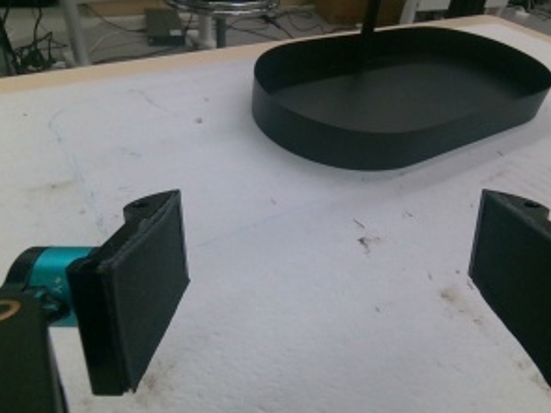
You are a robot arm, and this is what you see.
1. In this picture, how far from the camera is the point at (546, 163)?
29.8 cm
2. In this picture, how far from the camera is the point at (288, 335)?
17.5 cm
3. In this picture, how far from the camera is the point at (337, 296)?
19.3 cm
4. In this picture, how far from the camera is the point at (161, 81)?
34.7 cm
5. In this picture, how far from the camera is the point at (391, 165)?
27.2 cm
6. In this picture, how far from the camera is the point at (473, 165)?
28.8 cm
